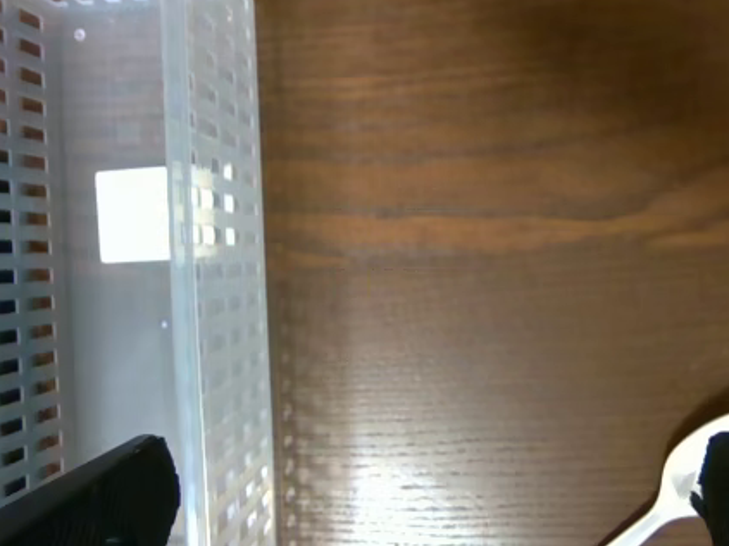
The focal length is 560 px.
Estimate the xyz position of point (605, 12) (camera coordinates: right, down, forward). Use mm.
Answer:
(110, -118, 243)

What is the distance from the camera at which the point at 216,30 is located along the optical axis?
232 millimetres

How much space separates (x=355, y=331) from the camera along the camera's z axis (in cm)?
27.3

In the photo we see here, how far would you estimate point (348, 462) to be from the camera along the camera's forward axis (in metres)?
0.276

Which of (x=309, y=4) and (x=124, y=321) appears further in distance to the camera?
(x=124, y=321)

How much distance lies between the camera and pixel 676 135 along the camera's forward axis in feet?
0.779

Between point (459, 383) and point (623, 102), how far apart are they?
150mm

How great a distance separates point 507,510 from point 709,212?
0.167 metres

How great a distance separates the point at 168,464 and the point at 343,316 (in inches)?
6.96

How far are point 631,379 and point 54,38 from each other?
0.327 metres

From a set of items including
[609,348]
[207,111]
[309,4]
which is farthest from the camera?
[309,4]

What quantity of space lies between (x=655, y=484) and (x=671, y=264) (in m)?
0.102

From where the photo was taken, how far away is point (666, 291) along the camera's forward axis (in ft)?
0.789

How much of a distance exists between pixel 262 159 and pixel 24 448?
0.576 ft

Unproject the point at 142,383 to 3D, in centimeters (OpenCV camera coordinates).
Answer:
(-11.1, 5.6, 29.6)

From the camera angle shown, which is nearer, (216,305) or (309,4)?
(216,305)

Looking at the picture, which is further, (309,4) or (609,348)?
(309,4)

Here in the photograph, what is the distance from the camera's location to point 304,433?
28.0cm

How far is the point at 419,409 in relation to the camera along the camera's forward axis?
267 millimetres

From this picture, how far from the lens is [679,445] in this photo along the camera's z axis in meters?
0.234

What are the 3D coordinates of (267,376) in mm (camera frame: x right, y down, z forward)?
(-46, 51, 279)

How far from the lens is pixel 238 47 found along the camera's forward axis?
10.15 inches

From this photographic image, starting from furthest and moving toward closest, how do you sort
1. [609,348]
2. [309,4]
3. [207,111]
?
1. [309,4]
2. [609,348]
3. [207,111]
